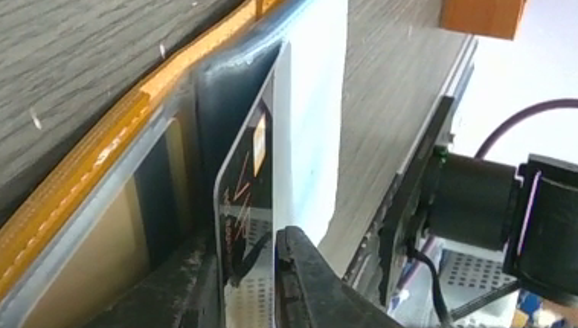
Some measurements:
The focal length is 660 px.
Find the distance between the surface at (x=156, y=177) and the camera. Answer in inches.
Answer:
4.8
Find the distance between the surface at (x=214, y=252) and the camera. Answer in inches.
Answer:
4.8
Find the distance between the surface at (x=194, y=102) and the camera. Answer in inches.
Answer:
5.1
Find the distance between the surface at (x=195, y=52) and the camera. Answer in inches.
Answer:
5.1
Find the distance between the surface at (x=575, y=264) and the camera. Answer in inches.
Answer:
16.3
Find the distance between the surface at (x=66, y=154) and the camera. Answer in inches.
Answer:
4.0
